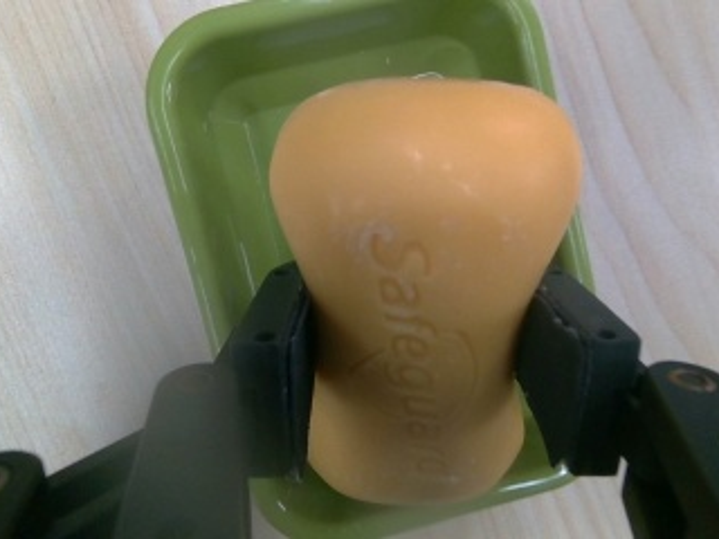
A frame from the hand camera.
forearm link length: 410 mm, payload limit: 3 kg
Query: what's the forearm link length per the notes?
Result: The forearm link length is 410 mm.
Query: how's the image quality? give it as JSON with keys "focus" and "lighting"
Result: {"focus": "slightly soft", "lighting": "adequate"}
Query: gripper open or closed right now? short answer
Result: closed around an object
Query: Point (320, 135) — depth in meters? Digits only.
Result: 0.073
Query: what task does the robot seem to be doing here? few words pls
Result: picking or placing a soap bar
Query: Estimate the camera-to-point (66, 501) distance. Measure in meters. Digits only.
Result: 0.061
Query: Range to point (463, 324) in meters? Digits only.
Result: 0.075
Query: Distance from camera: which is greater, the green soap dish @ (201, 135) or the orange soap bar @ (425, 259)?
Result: green soap dish
